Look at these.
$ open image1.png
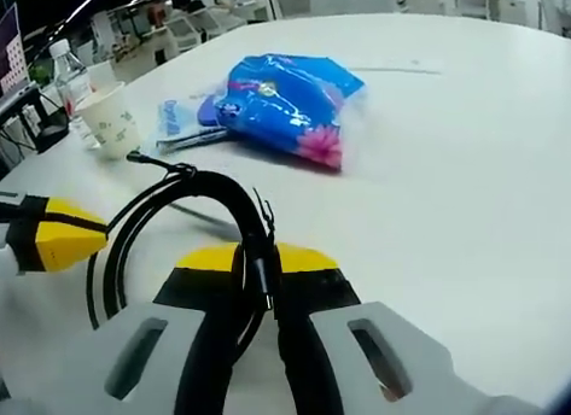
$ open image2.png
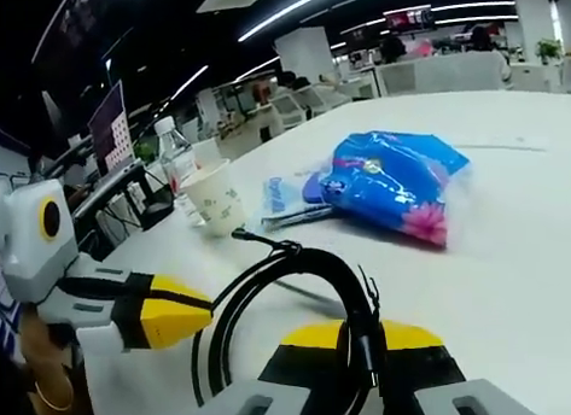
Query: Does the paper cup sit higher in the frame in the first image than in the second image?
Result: Yes
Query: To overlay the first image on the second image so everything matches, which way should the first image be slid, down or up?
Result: Down
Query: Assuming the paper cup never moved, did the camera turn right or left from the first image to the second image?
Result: Left
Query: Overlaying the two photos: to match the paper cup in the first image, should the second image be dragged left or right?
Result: Left
